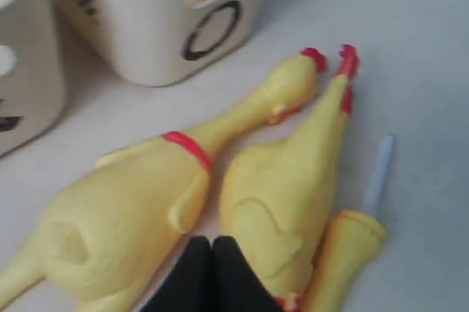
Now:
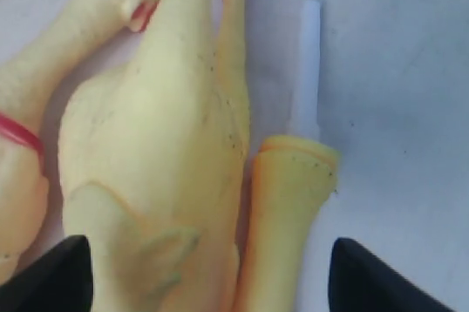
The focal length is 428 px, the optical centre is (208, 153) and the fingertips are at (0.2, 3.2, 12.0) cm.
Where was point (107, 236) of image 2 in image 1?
[260, 229]
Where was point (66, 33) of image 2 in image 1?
[244, 115]
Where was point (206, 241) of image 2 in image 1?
[304, 251]
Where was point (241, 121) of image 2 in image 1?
[330, 194]
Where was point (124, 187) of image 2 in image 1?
[272, 206]
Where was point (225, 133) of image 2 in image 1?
[325, 196]
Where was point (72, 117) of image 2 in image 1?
[244, 162]
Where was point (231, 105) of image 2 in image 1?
[328, 182]
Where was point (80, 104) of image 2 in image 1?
[250, 157]
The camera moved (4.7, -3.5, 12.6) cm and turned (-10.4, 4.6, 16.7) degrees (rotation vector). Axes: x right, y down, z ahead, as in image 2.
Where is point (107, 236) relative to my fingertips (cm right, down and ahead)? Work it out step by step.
Same point in image 1: (260, 229)
Lens distortion: small
With the camera's turn undone = (260, 229) rotated by (10.4, -4.6, -16.7) degrees = (233, 139)
Parallax in x = 233 - 107 = 126 px
Pixels from centre = 233 - 208 = 25 px
Depth = (focal length · move right - pixels from centre · move ahead) / parallax = (428 · 4.7 - 25 · 12.6) / 126 = (2011.6 - 315) / 126 = 1696.6 / 126 = 13.5 cm
Right of the camera = (x - centre x) · depth / focal length = (107 - 208) · 13.5 / 428 = -3.2 cm
Down from the camera = (y - centre y) · depth / focal length = (236 - 153) · 13.5 / 428 = 2.6 cm
Offset = (right, down, depth) - fingertips = (-3.2, 2.6, 13.5) - (0.2, 3.2, 12.0) = (-3.4, -0.6, 1.5) cm
Between the fingers? no
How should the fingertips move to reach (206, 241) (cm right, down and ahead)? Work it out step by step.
Same point in image 1: (304, 251)
Lens distortion: small
With the camera's turn undone = (304, 251) rotated by (10.4, -4.6, -16.7) degrees = (280, 146)
Parallax in y = 146 - 241 = -95 px
Pixels from centre = 146 - 153 = -7 px
Depth = (focal length · move down - pixels from centre · move ahead) / parallax = (428 · (-3.5) - (-7) · 12.6) / (-95) = (-1498 - (-88.2)) / (-95) = -1409.8 / (-95) = 14.8 cm
Right of the camera = (x - centre x) · depth / focal length = (206 - 208) · 14.8 / 428 = -0.1 cm
Down from the camera = (y - centre y) · depth / focal length = (241 - 153) · 14.8 / 428 = 3.0 cm
Offset = (right, down, depth) - fingertips = (-0.1, 3.0, 14.8) - (0.2, 3.2, 12.0) = (-0.3, -0.2, 2.8) cm
Between the fingers? no
